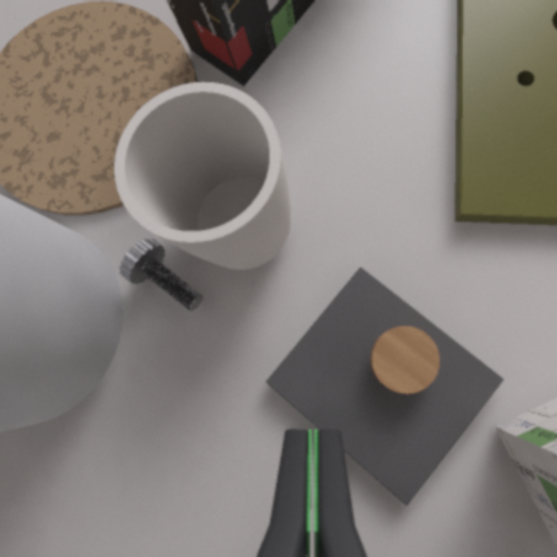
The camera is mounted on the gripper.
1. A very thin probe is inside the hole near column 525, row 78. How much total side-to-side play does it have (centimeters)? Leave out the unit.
0.7
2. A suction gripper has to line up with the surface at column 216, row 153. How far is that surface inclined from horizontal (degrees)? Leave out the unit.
86
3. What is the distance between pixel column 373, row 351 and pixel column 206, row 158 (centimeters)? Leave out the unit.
9.5
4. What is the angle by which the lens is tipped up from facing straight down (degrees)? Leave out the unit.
13
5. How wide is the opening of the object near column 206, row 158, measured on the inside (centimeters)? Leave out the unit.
4.3
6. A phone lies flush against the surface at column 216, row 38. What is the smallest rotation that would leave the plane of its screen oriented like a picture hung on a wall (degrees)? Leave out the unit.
0
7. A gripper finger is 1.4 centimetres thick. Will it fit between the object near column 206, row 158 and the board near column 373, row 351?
Yes
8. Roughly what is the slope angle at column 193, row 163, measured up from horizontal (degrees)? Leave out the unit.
86
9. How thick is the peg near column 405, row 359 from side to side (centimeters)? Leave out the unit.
2.3
